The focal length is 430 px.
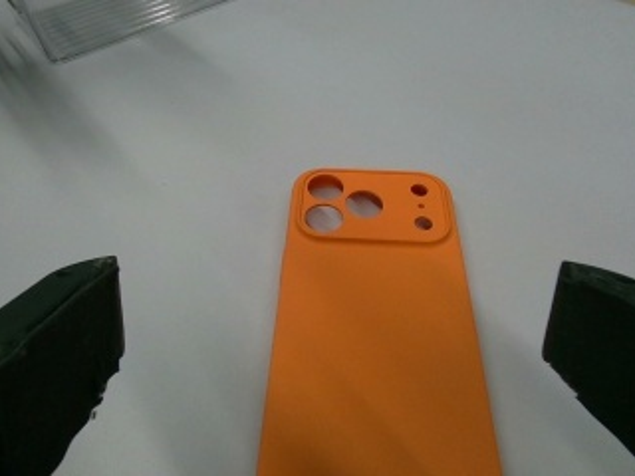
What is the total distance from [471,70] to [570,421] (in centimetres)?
22.3

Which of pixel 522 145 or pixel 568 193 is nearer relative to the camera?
pixel 568 193

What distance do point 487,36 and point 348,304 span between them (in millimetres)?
257

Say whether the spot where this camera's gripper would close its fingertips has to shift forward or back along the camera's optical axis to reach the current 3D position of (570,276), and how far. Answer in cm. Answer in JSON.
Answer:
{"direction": "back", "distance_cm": 2.7}

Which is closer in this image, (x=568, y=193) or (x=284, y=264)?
(x=284, y=264)

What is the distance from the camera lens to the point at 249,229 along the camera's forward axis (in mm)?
205

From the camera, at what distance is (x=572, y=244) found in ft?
0.658

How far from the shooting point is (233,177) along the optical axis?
227mm

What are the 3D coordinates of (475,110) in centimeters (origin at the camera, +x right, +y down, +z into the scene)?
(9.4, -7.6, 26.4)

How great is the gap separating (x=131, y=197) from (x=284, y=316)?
11.3 cm

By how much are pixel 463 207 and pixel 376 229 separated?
54 millimetres

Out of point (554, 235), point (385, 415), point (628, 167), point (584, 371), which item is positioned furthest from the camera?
point (628, 167)

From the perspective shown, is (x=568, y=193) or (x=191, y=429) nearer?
(x=191, y=429)

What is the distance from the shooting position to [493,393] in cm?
15.8

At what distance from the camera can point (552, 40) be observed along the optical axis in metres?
0.316

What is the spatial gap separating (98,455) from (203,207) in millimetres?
116

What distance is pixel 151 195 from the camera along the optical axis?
0.219 m

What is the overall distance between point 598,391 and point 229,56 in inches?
11.67

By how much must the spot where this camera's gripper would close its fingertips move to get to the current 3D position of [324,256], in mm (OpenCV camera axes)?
(1, 1, 67)

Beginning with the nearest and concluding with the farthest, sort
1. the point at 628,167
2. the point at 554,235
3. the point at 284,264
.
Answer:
the point at 284,264, the point at 554,235, the point at 628,167

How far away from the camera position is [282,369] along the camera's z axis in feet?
0.492

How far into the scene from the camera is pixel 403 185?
0.668ft

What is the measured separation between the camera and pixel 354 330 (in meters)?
0.159

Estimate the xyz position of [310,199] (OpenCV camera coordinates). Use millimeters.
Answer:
(-4, -18, 199)

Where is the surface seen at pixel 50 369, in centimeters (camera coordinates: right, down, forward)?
(-4.0, 2.0, 6.2)

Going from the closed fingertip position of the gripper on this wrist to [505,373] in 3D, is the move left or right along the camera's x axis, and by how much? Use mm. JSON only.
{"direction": "right", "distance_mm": 67}

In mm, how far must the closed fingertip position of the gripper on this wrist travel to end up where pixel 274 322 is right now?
58
